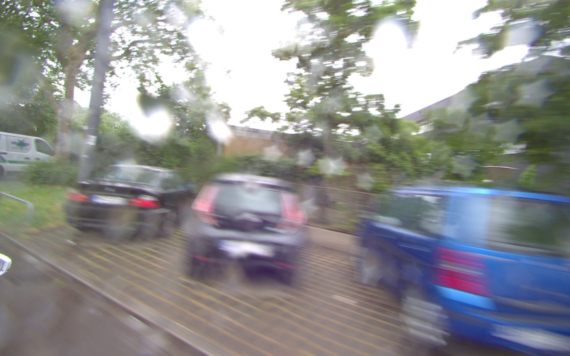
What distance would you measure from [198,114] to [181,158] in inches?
215

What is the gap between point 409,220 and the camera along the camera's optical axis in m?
3.59

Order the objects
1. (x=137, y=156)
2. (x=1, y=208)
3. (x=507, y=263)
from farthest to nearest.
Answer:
(x=137, y=156) > (x=1, y=208) > (x=507, y=263)

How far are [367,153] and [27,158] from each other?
17.2 m

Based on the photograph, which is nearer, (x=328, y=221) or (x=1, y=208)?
(x=1, y=208)

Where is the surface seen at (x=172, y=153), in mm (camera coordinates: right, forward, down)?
(-5273, 13513, -1460)

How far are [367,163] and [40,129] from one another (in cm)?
2997

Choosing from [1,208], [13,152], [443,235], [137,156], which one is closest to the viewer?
[443,235]

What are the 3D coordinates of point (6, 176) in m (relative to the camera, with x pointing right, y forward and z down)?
(-10.87, 11.37, -0.36)

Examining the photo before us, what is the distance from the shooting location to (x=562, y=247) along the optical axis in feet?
9.93

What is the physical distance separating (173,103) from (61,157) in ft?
72.8

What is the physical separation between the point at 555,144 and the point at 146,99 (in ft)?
58.8

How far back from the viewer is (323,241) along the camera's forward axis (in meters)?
7.29

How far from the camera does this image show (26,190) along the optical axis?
9391 mm

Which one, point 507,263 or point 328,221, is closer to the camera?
point 507,263

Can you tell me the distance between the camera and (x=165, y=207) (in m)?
5.56

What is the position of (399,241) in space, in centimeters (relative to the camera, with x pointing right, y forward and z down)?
(144, 373, 68)

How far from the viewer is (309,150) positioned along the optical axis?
17522 millimetres

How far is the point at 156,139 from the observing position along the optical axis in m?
13.8

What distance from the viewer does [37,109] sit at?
90.9 feet

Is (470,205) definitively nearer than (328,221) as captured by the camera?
Yes

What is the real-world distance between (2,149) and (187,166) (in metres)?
6.84

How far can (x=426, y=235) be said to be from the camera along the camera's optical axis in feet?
12.0
